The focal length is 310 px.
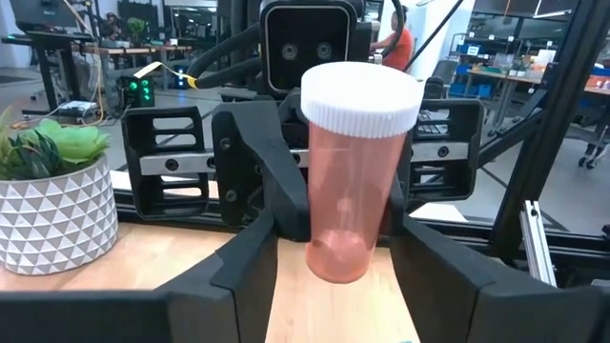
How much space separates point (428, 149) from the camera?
16.5cm

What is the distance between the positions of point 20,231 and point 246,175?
13.87 inches

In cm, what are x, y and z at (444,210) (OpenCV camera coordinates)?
(27.8, 7.2, 62.2)

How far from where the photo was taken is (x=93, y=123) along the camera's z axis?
144.22 inches

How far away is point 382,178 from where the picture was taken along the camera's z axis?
0.240 ft

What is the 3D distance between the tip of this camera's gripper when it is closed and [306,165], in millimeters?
56

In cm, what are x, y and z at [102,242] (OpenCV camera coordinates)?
(-27.0, 9.0, 40.3)

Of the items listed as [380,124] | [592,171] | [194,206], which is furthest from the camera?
[592,171]

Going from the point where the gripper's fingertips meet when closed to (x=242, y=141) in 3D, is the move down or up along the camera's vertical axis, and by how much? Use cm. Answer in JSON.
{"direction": "up", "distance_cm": 3.3}

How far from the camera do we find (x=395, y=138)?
0.066 meters

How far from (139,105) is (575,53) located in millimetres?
4932

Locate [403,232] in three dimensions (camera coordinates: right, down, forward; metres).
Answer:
(0.029, 0.017, 0.093)

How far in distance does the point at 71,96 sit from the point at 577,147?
701.2 cm

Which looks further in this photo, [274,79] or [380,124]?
[274,79]

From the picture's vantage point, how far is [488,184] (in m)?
3.136

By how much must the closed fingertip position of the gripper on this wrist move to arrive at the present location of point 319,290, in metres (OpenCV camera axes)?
(0.006, 0.128, 0.282)

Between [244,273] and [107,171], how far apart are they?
1.368 feet

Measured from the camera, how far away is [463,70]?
5029 millimetres

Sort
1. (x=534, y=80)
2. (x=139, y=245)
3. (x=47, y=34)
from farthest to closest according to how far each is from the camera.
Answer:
(x=534, y=80)
(x=47, y=34)
(x=139, y=245)

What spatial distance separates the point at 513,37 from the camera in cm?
488.4

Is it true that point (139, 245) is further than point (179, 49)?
No

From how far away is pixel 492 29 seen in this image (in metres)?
5.000

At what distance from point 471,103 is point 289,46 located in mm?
102

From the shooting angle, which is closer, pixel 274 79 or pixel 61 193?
pixel 274 79

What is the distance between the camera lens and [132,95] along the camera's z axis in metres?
4.314

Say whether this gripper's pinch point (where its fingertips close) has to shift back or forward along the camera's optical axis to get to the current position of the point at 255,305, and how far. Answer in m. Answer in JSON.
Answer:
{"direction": "back", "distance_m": 0.034}

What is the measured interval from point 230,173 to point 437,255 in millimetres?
99
